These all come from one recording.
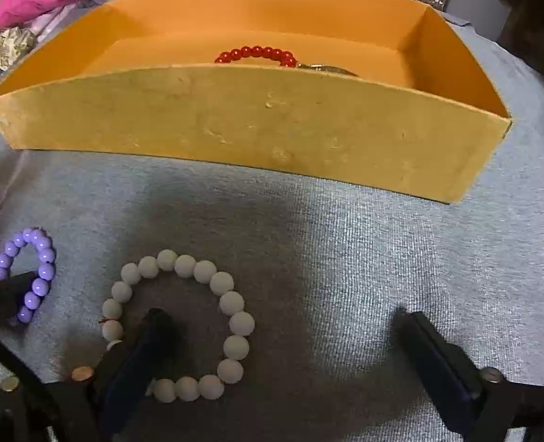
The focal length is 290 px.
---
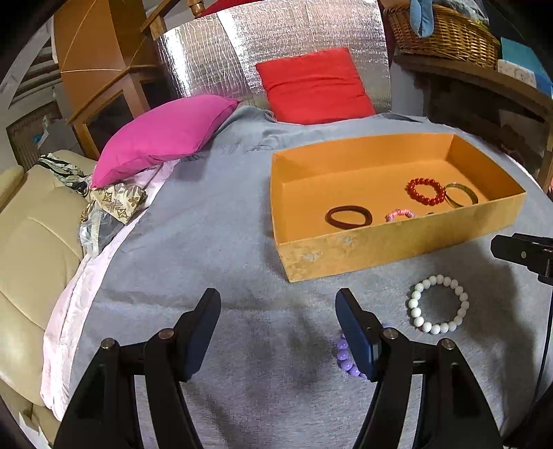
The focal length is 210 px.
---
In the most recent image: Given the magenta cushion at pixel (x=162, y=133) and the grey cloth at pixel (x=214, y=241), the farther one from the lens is the magenta cushion.
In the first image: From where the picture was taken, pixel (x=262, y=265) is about 124 mm away.
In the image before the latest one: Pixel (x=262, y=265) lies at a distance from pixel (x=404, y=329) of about 65 mm.
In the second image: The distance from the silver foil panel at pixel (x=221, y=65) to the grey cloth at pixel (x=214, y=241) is 854 mm.
